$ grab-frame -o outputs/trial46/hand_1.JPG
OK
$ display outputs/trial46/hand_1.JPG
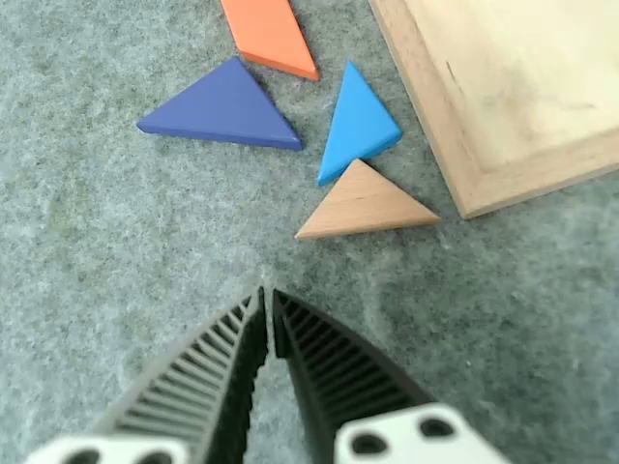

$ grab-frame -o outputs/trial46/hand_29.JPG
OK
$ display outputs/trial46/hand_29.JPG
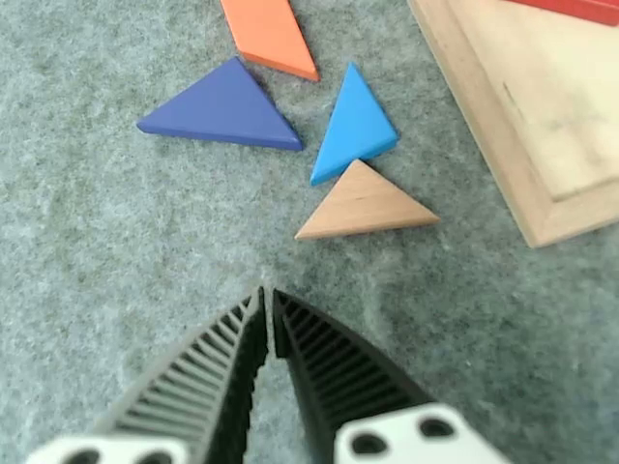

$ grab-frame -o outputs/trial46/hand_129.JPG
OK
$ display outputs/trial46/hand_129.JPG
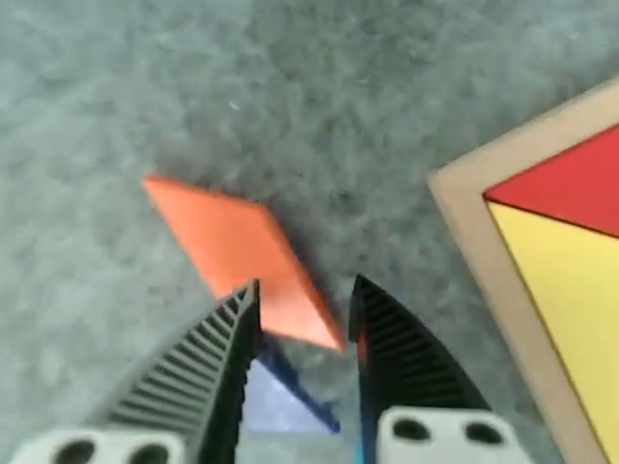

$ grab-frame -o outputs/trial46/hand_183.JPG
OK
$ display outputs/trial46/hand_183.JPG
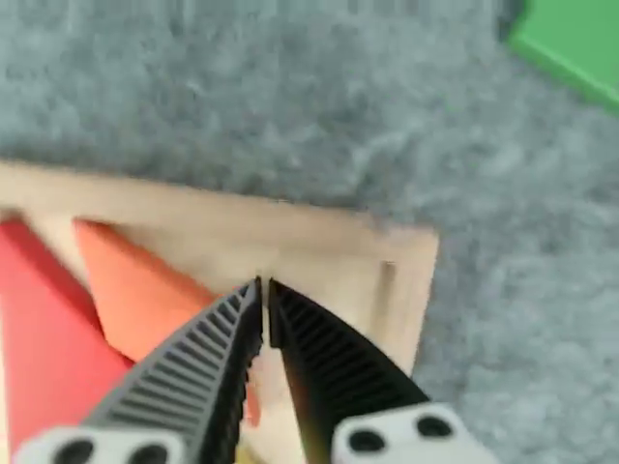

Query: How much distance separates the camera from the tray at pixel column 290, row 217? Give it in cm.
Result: 10.4cm
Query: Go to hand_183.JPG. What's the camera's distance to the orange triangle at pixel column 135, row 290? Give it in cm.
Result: 11.3cm
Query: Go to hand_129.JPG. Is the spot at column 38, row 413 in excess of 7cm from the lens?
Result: yes
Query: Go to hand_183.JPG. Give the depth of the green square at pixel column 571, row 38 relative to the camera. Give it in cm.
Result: 8.6cm
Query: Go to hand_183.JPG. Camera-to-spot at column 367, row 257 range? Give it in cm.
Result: 10.5cm
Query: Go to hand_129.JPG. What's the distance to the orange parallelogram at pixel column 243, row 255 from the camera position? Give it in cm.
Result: 12.7cm
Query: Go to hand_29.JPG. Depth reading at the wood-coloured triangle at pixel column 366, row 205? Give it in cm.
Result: 14.7cm
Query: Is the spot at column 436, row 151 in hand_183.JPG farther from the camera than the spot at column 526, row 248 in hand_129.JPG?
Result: no
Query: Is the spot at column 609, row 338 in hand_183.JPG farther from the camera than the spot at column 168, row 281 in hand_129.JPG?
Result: no
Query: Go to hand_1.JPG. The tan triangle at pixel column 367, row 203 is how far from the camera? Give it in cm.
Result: 14.4cm
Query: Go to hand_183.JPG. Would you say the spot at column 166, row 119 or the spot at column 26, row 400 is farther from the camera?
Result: the spot at column 26, row 400
